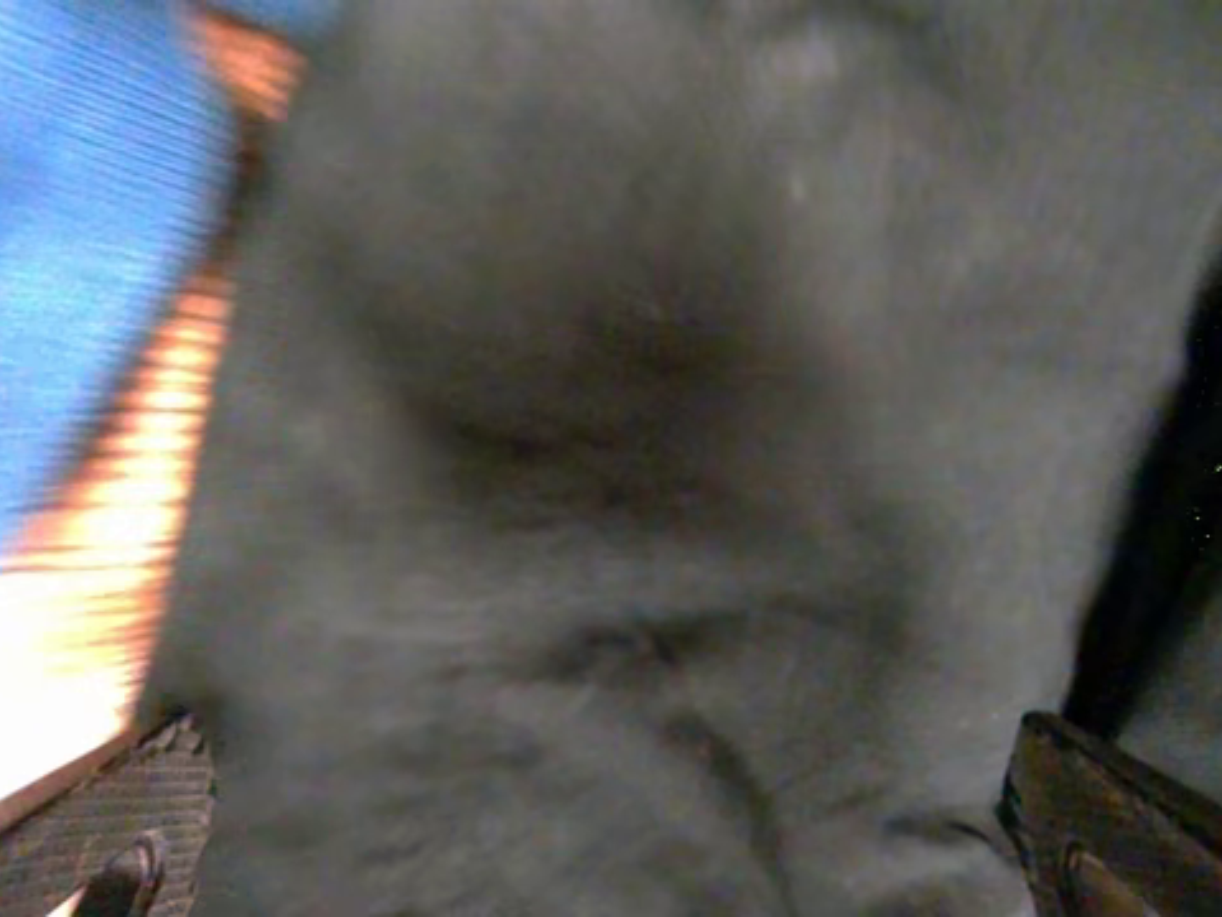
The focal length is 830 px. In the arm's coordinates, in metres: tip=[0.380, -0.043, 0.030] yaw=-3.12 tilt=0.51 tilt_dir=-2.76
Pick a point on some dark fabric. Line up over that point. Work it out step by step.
Dark fabric: at (543, 523)
Going straight down, the gripper lands at: (472, 590)
Offset right in the picture ~ 0.014 m
Offset up in the picture ~ 0.009 m
Picture right, in the arm's axes = (cos(yaw), sin(yaw)) = (cos(-3.12), sin(-3.12)) = (-1.000, -0.022)
Picture up, in the arm's axes = (-sin(yaw), cos(yaw)) = (0.022, -1.000)
Move = offset right * picture right + offset up * picture up = 0.014 * (-1.000, -0.022) + 0.009 * (0.022, -1.000) = (-0.014, -0.009) m
New position = tip + move = (0.380, -0.043) + (-0.014, -0.009) = (0.366, -0.052) m
Length of the move = sqrt((-0.014)**2 + (-0.009)**2) = 0.017 m
Lined up before the move (within 0.02 m)? 0.017 < 0.02, so yes
